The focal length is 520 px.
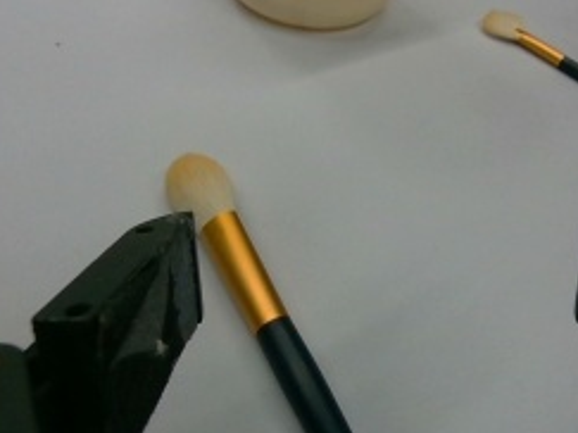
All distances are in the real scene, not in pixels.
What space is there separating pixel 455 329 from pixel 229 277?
0.268 feet

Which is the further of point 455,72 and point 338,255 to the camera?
point 455,72

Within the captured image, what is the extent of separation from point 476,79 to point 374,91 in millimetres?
64

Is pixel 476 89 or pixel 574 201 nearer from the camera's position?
pixel 574 201

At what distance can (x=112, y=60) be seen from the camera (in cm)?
26.1

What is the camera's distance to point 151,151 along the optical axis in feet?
0.731

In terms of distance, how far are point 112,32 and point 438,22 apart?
0.189m

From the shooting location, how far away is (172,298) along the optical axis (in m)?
0.089

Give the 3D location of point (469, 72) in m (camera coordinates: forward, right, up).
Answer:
(0.281, 0.103, 0.082)

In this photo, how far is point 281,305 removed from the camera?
17.6 cm

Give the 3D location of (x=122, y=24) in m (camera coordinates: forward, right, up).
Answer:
(0.281, -0.087, 0.101)

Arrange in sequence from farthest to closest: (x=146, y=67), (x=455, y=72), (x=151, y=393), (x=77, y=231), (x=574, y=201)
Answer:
(x=455, y=72) → (x=146, y=67) → (x=574, y=201) → (x=77, y=231) → (x=151, y=393)

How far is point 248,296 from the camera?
0.175 metres

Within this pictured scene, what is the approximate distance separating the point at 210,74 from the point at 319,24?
0.232ft

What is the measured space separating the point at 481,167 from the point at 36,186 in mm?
187

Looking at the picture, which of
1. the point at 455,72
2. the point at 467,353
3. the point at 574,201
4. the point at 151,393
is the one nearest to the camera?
the point at 151,393

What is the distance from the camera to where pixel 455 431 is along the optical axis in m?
0.156

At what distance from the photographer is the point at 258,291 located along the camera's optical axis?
0.575ft

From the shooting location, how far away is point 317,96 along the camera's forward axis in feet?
0.840

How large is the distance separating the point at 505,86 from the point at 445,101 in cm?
4.2

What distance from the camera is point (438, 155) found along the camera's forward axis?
0.774 ft

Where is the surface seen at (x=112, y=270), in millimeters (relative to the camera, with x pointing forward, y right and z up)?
(79, -25, -8)

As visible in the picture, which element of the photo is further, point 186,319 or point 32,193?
point 32,193
